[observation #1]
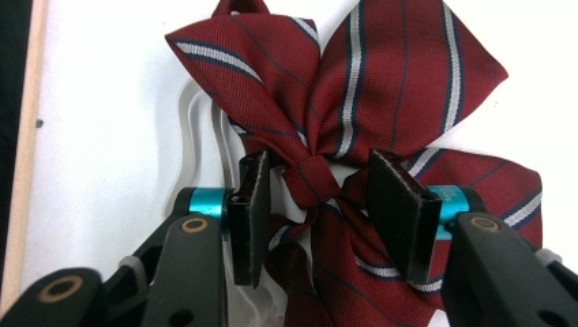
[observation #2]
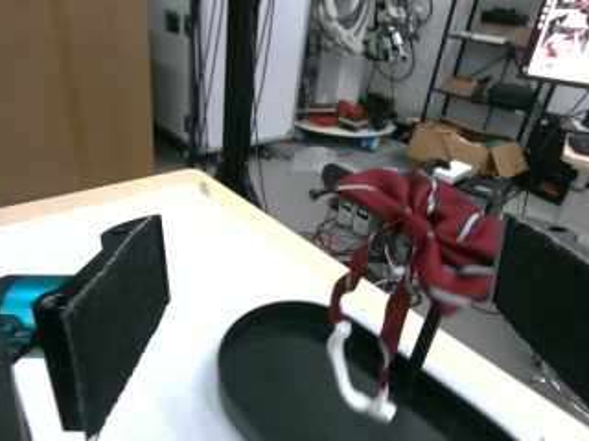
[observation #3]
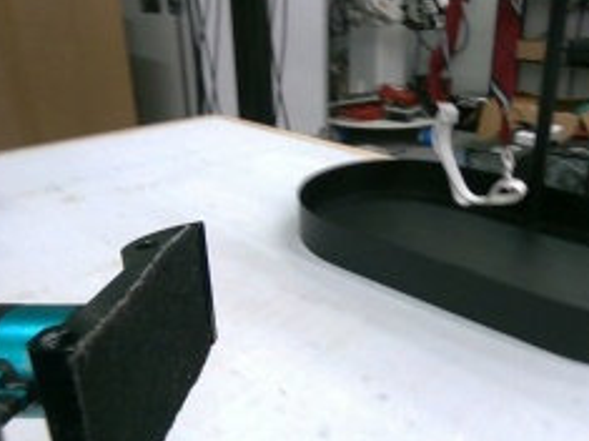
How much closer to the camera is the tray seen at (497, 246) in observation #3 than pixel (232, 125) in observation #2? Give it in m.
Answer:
1.110 m
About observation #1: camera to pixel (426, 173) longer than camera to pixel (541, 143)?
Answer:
no
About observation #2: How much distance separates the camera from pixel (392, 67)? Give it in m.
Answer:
3.416 m
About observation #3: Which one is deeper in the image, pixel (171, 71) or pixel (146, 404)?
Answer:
pixel (171, 71)
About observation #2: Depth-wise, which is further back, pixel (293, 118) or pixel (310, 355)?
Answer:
pixel (293, 118)
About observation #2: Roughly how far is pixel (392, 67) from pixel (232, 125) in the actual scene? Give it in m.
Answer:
2.409 m
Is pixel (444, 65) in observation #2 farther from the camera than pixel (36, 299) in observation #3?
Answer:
yes
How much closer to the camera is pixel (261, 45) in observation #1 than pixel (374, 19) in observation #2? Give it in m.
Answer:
2.866 m
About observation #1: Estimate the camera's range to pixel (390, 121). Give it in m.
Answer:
0.110 m
